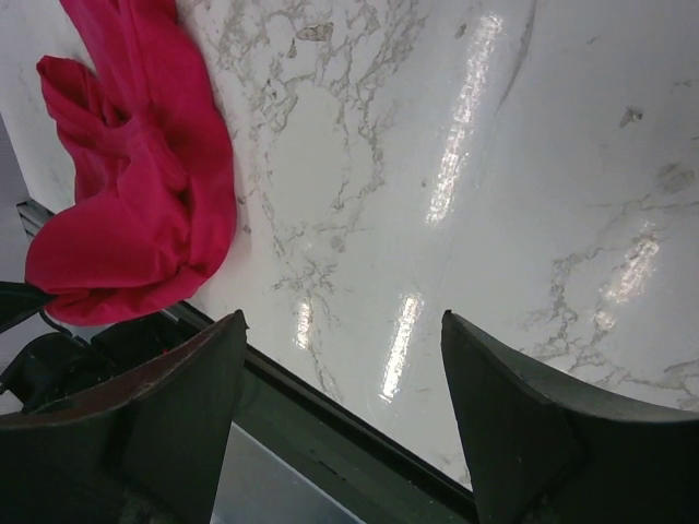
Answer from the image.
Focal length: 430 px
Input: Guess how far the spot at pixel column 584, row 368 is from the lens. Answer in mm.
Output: Estimated at 242 mm.
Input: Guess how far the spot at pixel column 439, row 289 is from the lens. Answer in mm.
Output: Estimated at 275 mm.
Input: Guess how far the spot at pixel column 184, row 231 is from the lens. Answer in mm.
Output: Estimated at 339 mm.
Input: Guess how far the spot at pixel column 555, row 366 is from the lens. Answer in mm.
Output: Estimated at 252 mm.
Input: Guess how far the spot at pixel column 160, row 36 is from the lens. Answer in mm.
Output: Estimated at 285 mm.
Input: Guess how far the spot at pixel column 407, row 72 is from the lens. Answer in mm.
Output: Estimated at 224 mm.
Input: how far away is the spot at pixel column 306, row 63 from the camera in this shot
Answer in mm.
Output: Depth: 255 mm.
